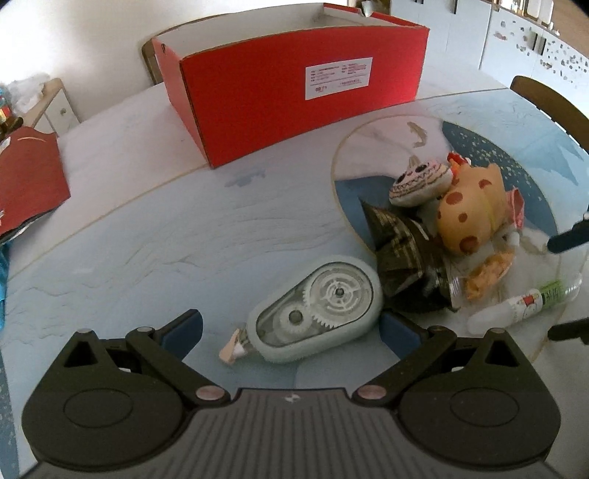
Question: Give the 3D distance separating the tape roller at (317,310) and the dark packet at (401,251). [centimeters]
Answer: 5.7 centimeters

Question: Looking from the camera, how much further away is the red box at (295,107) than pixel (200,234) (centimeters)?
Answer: 3.2 centimeters

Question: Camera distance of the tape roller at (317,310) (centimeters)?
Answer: 14.6 centimeters

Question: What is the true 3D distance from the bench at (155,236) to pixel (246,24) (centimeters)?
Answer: 33.0 centimeters

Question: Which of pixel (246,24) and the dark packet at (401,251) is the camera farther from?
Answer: pixel (246,24)

